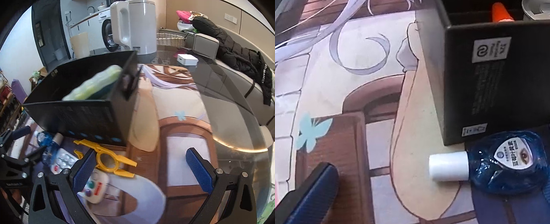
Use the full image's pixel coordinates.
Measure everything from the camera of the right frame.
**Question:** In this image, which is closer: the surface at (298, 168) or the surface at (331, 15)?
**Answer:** The surface at (298, 168).

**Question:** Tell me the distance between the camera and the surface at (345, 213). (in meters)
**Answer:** About 0.11 m.

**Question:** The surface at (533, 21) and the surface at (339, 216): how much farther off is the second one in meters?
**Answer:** About 0.04 m.

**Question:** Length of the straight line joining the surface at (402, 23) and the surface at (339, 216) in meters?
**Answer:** About 0.15 m.

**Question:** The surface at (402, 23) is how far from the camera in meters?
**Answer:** About 0.19 m.

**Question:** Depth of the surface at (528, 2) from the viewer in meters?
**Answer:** About 0.17 m.

